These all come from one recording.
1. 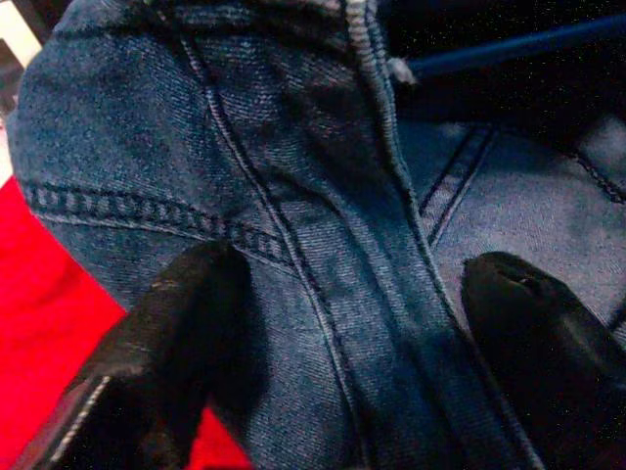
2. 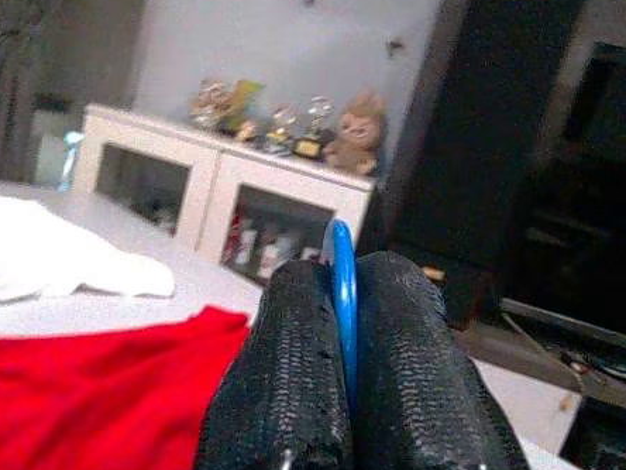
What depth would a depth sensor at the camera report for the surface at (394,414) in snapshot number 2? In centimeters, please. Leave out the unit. 6.1
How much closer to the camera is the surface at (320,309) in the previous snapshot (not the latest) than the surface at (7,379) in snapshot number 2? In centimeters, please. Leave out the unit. 34.5
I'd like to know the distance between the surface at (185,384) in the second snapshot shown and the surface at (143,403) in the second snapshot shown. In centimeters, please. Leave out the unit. 4.3
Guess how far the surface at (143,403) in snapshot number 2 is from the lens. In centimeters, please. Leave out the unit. 45.3
